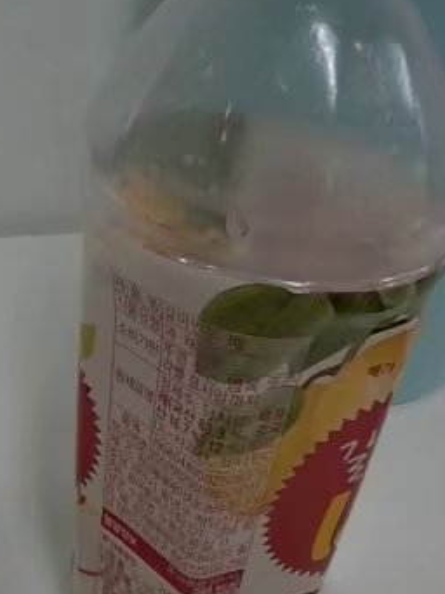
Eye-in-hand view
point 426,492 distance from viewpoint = 10.0 inches
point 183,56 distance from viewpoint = 4.0 inches
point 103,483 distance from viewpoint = 5.7 inches
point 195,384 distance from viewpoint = 4.5 inches
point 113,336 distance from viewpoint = 4.7 inches
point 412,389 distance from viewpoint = 11.3 inches
